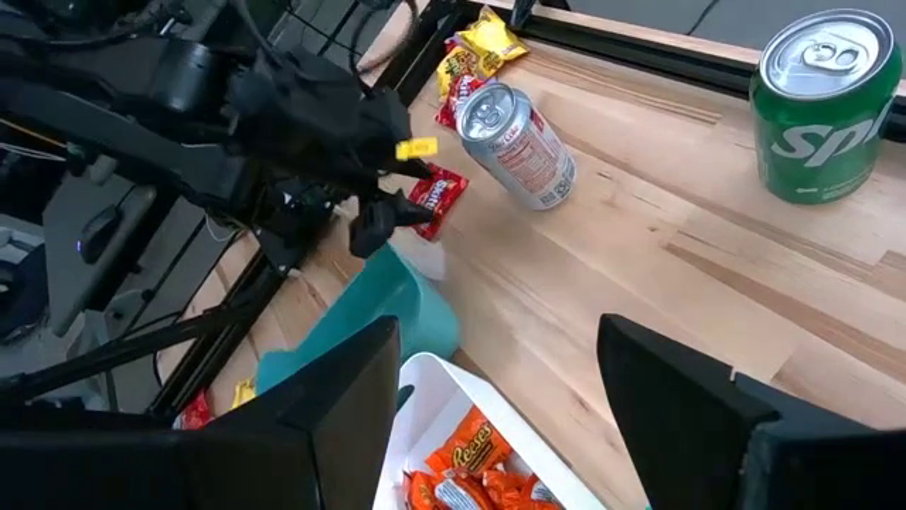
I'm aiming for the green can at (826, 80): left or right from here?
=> right
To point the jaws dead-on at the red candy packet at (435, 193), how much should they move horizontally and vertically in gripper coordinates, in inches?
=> left by 1.7 and down by 2.5
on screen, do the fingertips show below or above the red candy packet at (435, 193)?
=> below
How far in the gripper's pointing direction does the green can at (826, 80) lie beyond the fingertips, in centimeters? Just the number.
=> 15.3
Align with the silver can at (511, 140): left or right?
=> right
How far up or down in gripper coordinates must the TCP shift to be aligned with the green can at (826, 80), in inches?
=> up by 2.3
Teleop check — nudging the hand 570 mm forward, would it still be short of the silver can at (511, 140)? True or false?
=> false
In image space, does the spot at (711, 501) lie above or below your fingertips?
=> below
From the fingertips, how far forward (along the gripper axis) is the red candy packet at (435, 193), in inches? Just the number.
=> 16.9
